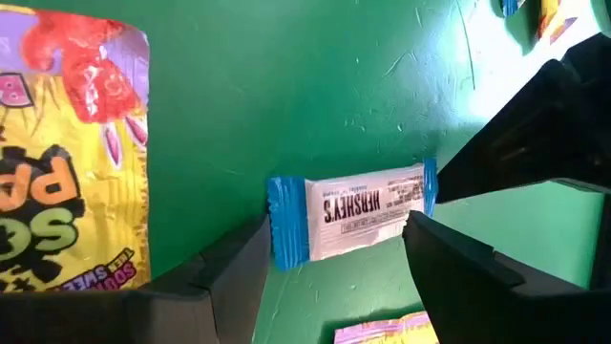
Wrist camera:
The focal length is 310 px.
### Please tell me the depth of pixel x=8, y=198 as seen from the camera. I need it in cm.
About 6.5 cm.

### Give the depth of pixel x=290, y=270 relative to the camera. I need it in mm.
About 120 mm.

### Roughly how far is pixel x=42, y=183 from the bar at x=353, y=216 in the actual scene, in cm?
About 9.8 cm.

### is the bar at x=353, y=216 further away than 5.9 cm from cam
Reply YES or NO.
YES.

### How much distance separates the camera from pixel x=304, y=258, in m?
About 0.120 m.

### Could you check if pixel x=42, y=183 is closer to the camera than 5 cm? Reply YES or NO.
NO.

